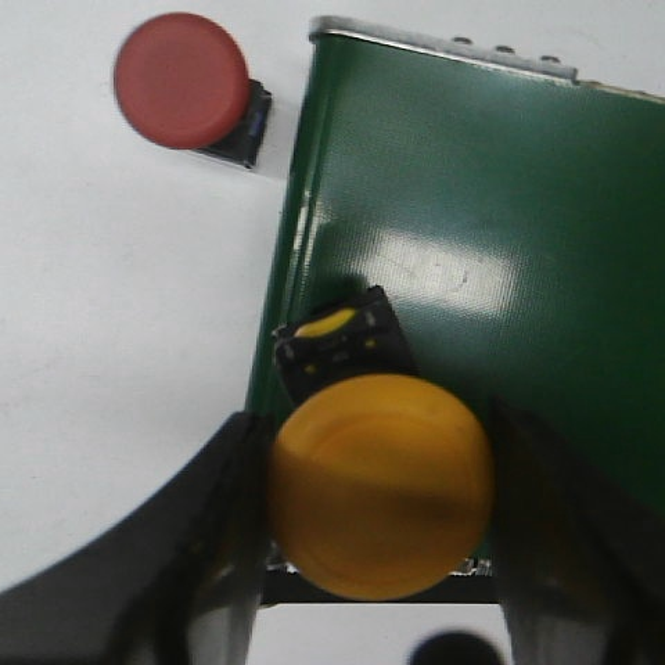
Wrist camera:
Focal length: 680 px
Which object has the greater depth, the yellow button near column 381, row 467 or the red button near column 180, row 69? the red button
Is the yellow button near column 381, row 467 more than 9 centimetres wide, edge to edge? no
